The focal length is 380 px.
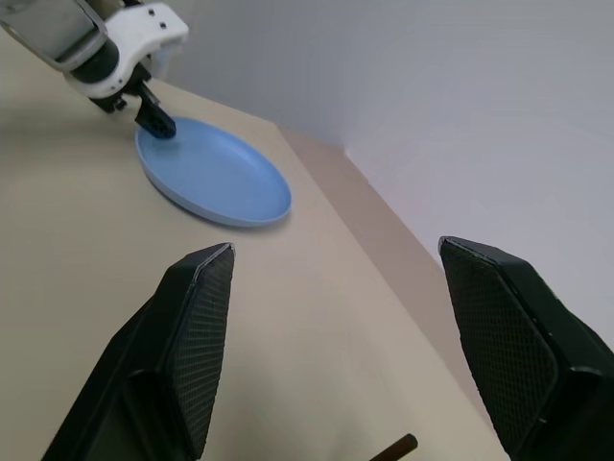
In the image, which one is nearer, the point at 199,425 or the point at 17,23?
the point at 199,425

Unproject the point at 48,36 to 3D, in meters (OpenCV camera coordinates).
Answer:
(-0.187, -0.143, 0.278)

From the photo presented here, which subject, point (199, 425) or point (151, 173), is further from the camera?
point (151, 173)

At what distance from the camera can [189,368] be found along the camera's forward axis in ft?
0.218

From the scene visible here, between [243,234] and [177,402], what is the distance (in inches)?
13.85

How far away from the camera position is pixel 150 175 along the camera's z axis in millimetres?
372

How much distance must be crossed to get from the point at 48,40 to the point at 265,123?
46.2 cm

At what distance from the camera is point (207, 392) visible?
0.248 feet

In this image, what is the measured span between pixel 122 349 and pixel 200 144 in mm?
468

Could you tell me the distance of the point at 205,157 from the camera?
48.2 cm

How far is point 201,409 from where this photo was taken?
7.2 cm

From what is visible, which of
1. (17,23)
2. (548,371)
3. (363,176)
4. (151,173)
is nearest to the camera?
(548,371)

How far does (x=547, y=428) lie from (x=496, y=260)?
3.0cm

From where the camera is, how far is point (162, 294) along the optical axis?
0.071 m

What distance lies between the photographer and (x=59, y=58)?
0.296 m

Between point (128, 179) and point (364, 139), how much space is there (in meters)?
0.533

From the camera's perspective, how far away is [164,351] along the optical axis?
0.197ft

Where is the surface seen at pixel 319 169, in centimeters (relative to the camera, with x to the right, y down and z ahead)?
(3.4, -11.1, 69.4)

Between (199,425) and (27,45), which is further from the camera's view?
(27,45)

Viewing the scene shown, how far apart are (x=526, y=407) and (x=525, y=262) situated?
0.088 feet

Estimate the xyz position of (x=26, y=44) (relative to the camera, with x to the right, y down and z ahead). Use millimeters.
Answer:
(-201, -136, 274)

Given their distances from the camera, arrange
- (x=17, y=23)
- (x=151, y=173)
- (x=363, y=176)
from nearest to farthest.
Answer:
(x=17, y=23)
(x=151, y=173)
(x=363, y=176)

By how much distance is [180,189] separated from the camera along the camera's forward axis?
0.395 m
